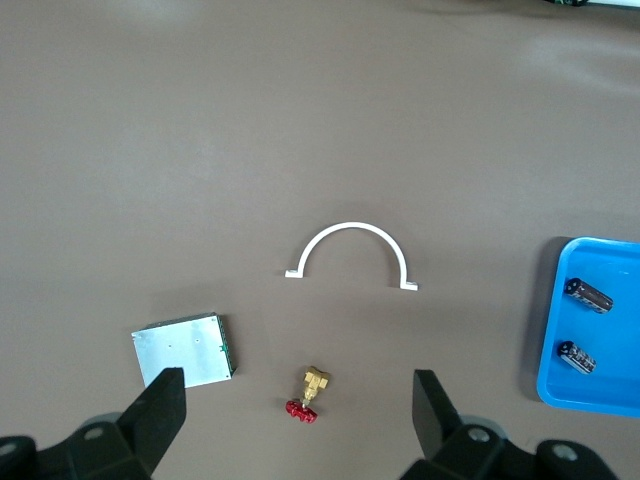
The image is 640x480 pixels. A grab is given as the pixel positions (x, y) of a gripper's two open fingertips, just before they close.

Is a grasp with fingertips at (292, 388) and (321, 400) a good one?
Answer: Yes

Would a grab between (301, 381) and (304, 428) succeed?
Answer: No

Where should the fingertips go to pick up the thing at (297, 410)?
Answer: [[297, 384], [319, 396]]

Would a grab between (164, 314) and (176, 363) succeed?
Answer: Yes

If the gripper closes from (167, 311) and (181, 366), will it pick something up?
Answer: Yes

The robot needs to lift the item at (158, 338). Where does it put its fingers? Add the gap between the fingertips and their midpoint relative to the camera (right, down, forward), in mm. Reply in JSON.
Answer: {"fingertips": [[176, 310], [187, 365]], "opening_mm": 88, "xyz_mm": [-218, 145, 597]}

